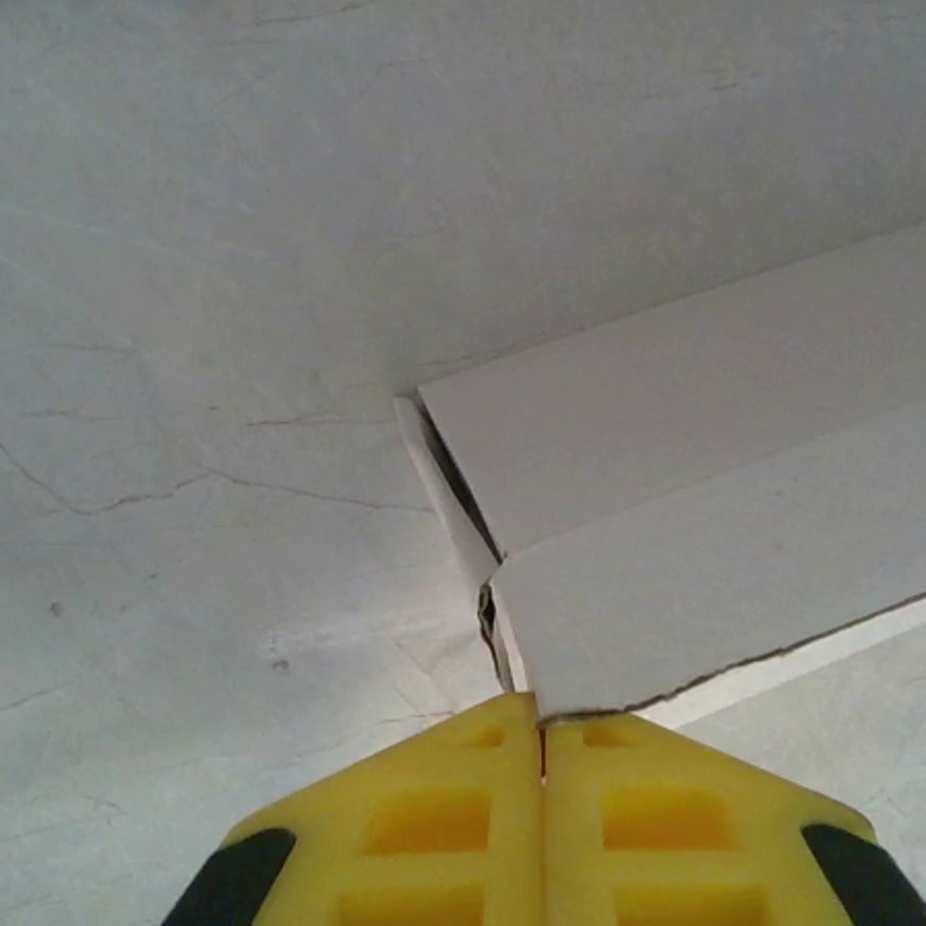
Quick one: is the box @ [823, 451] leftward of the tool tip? No.
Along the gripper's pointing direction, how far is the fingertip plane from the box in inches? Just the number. 1.6
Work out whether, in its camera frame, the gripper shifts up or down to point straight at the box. up
